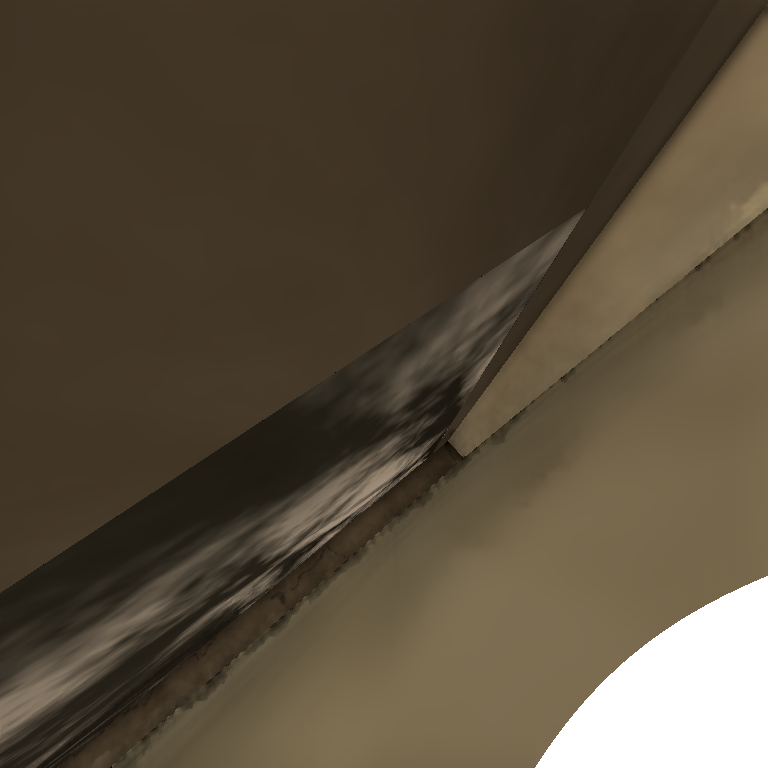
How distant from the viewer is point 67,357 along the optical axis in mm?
78

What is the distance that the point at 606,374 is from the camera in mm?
93

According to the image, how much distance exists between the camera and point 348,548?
1080 mm

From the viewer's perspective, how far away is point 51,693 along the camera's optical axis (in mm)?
286

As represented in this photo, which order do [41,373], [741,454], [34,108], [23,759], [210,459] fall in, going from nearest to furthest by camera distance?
[741,454]
[34,108]
[41,373]
[210,459]
[23,759]

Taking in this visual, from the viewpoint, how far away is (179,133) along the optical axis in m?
0.060

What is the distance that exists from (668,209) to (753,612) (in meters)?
1.575

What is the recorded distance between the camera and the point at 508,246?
0.203 metres

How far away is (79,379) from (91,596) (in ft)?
0.699

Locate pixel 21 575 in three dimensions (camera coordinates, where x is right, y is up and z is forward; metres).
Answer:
(-0.175, -0.092, 0.130)

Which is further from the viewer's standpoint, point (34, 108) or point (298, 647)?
point (298, 647)

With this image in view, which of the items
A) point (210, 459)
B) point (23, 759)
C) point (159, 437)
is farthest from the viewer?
point (23, 759)

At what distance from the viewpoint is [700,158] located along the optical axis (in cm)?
24.3

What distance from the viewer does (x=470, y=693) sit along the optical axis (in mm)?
17

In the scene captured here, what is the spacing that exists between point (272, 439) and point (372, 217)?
152mm

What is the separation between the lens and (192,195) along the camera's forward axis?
0.069 metres

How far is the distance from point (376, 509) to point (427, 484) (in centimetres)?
24.3

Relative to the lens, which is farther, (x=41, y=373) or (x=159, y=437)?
(x=159, y=437)

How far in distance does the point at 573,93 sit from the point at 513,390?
587mm

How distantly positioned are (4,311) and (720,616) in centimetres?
177.2

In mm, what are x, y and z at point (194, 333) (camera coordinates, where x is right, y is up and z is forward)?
(-68, 18, 96)

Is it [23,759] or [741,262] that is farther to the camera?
[23,759]

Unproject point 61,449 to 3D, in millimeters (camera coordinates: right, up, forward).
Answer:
(-115, -23, 97)
